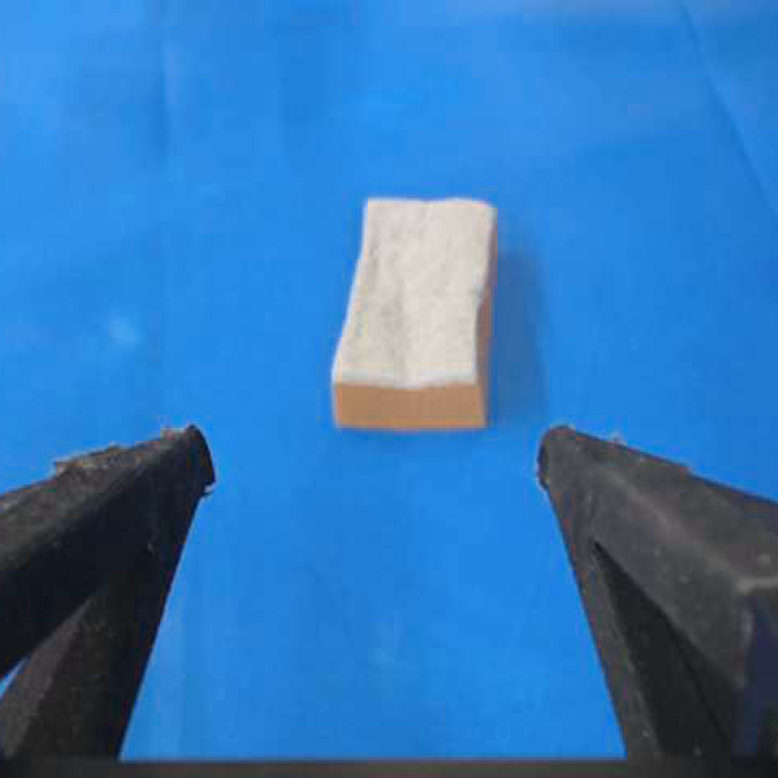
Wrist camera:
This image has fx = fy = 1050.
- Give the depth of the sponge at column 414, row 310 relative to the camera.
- approx. 41.3 cm
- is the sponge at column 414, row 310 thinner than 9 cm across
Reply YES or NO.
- YES
